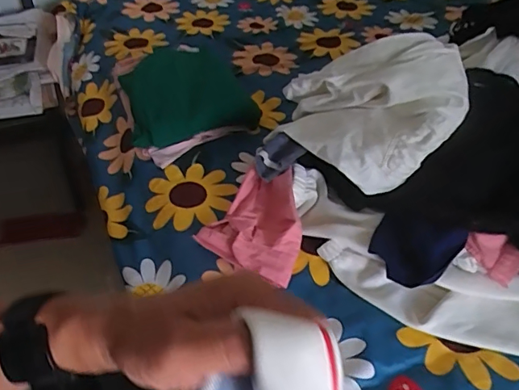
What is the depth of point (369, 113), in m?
0.634
